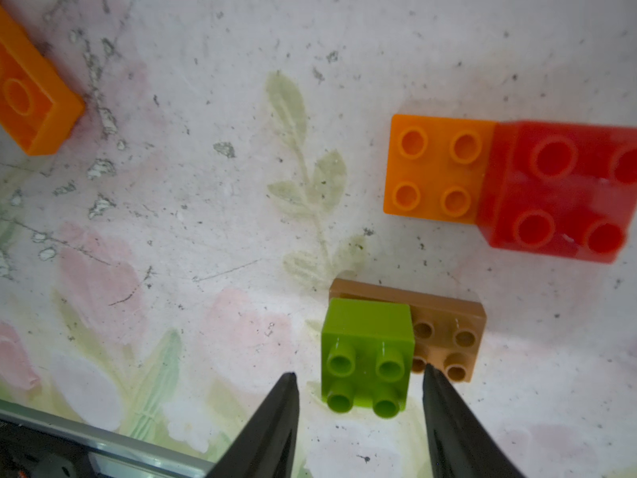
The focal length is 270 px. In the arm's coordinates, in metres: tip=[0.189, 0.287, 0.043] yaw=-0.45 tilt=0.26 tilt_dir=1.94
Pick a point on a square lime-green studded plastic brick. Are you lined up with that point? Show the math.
Square lime-green studded plastic brick: pixel (366, 347)
Where the gripper would land: (360, 386)
Error right in the image ≈ 0.002 m
Error up in the image ≈ 0.017 m
Image right, in the arm's axes = (cos(yaw), sin(yaw)) = (cos(-0.45), sin(-0.45)) = (0.900, -0.435)
Image up, in the arm's axes = (-sin(yaw), cos(yaw)) = (0.435, 0.900)
Move = error right * image right + error up * image up = 0.002 * (0.900, -0.435) + 0.017 * (0.435, 0.900) = (0.009, 0.014) m
Target = tip + move = (0.189, 0.287) + (0.009, 0.014) = (0.198, 0.301) m
Length of the move = sqrt(0.009^2 + 0.014^2) = 0.017 m
Lined up (within 0.02 m)? 0.017 < 0.02, so yes
